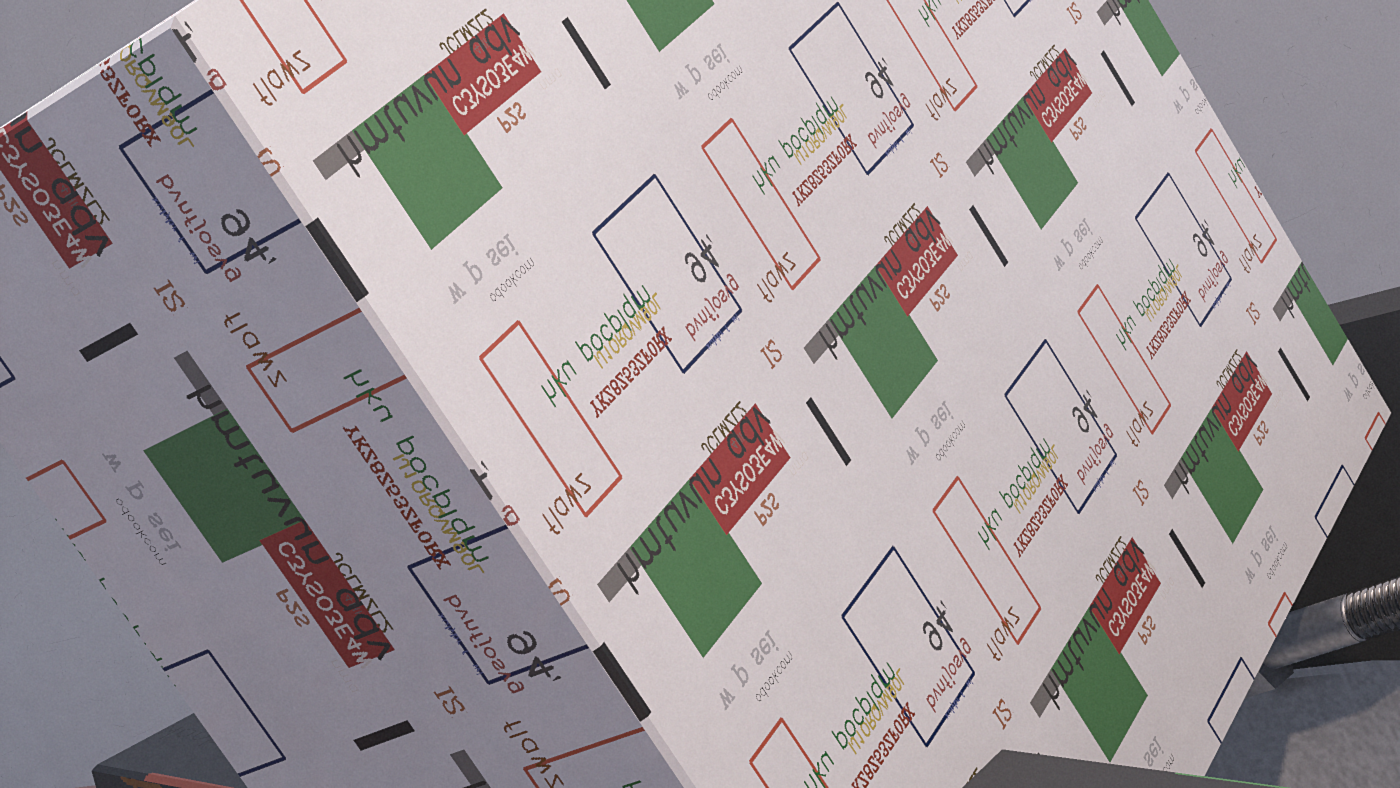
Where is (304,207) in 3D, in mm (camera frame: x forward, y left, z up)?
(301, 42, 20)

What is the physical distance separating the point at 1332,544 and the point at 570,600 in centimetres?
23.5

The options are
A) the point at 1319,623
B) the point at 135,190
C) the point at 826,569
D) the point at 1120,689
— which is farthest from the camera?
the point at 1319,623

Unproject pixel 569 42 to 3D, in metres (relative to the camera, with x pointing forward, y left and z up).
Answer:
(0.343, 0.016, 0.043)

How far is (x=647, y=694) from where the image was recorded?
1.037ft

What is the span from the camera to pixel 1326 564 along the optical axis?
511 mm

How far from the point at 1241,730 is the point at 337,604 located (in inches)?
7.26

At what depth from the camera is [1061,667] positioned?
0.379 metres

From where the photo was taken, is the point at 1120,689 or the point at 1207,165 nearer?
the point at 1120,689

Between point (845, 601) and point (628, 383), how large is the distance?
4.1 cm

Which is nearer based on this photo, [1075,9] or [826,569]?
[826,569]

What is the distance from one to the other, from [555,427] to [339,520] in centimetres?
2.7

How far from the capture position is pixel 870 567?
35.4cm

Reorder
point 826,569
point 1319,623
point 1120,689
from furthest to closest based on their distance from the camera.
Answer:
point 1319,623, point 1120,689, point 826,569

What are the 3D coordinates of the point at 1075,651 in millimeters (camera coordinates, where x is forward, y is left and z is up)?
(382, -51, -35)

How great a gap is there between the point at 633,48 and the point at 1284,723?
17.1cm

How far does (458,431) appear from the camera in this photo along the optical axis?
0.307 metres

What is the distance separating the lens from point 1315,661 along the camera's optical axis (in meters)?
0.521

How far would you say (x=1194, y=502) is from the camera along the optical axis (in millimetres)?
419

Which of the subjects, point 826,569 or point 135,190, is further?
point 826,569

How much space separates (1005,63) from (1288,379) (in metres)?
0.076

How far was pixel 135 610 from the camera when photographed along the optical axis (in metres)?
0.344

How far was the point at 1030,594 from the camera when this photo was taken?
1.243 feet
